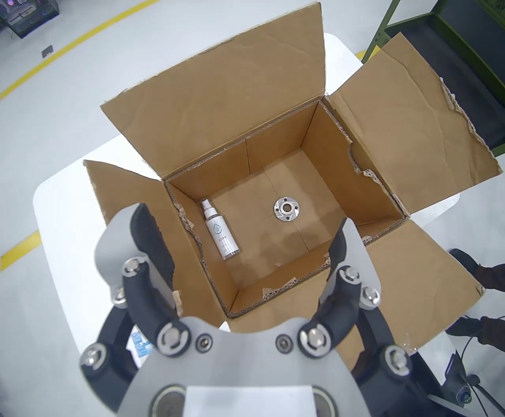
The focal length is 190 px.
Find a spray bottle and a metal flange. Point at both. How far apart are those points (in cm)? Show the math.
Spray bottle: at (221, 237), depth ≈ 39.2 cm
Metal flange: at (286, 209), depth ≈ 42.7 cm
Offset across the image ≈ 15.4 cm
Depth offset = 42.7 - 39.2 = 3.5 cm
Total distance = √(offset across the image² + depth offset²) = √(15.4² + 3.5²) = 15.8 cm
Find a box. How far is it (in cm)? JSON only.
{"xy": [221, 103], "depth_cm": 25.8}
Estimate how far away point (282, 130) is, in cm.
34.3
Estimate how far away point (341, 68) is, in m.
0.501
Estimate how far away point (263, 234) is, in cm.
42.8
